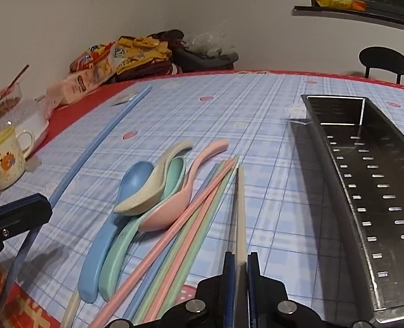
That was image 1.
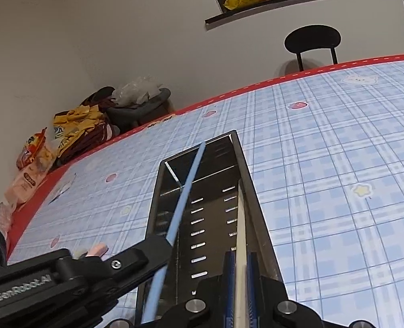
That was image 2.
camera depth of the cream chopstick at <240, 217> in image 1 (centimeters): 17
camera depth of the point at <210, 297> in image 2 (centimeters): 9
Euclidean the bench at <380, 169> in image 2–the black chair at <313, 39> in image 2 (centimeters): 92
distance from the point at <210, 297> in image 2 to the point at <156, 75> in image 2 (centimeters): 134
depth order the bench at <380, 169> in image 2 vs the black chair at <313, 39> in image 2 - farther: black chair
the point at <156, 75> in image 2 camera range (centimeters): 129
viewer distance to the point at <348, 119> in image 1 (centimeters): 30
